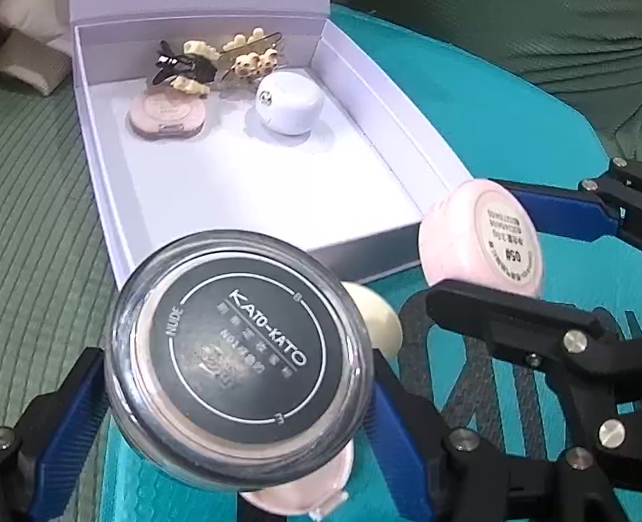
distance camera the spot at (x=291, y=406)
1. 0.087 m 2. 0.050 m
1
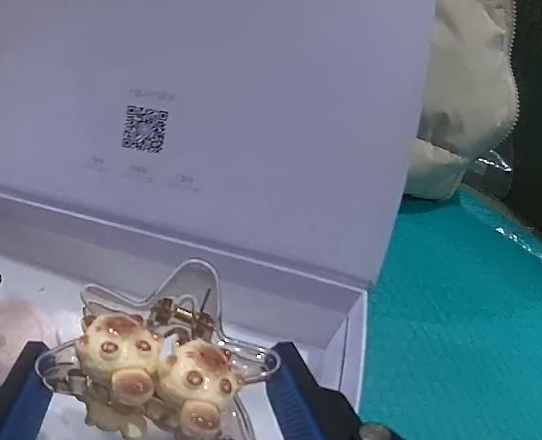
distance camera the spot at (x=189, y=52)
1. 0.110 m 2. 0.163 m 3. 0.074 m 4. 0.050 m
2
